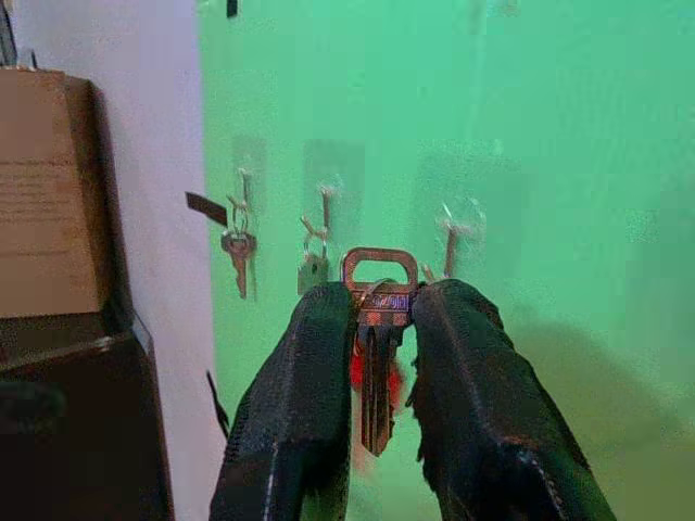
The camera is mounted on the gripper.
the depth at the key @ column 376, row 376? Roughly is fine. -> Looks like 4 inches.
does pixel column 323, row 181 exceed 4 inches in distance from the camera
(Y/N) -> Y.
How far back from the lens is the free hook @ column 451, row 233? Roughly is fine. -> The depth is 6 inches.
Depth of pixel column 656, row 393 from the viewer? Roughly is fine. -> That's 4 inches.
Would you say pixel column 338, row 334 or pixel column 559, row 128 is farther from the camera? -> Pixel column 559, row 128 sits farther back.
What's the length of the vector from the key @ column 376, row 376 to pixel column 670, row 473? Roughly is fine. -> Around 3 inches.
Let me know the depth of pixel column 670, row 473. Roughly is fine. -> Roughly 4 inches from the viewpoint.
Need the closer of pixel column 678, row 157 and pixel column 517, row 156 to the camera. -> Going with pixel column 678, row 157.
